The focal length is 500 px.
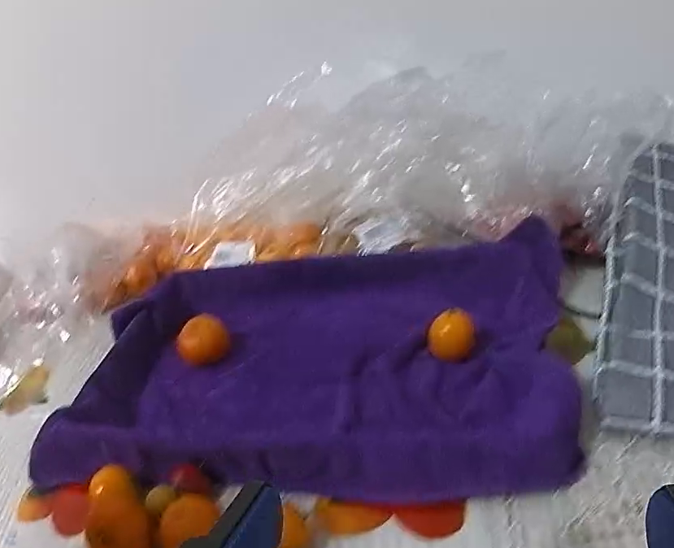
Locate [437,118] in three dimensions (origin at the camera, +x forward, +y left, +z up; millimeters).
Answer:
(457, -88, 150)

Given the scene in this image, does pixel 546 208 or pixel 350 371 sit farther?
pixel 546 208

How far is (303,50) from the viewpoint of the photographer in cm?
51.9

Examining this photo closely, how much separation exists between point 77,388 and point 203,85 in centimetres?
35.1

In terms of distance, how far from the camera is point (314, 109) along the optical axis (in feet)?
1.69

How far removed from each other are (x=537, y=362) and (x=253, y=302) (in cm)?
26.8

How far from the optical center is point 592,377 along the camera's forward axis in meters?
0.29

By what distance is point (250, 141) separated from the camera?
53.0 centimetres

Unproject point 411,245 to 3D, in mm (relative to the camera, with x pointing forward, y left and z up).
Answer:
(454, -67, 26)

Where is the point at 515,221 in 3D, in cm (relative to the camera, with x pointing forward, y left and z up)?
(42.1, -15.4, 4.9)

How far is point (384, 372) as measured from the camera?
1.081 ft

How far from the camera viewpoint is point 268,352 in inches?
15.23

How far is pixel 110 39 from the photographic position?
0.53m

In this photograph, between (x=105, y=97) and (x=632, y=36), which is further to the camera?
(x=105, y=97)

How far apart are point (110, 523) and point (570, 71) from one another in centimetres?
58.1

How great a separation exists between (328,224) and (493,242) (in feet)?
0.55

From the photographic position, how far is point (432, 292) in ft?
1.34

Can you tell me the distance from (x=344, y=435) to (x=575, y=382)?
0.13 meters

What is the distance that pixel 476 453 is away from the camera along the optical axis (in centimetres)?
22.7

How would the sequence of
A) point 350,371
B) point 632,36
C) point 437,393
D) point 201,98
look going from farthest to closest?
point 201,98
point 632,36
point 350,371
point 437,393

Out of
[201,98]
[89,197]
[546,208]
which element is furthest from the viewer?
[89,197]

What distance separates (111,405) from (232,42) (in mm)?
397

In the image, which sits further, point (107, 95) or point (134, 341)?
point (107, 95)
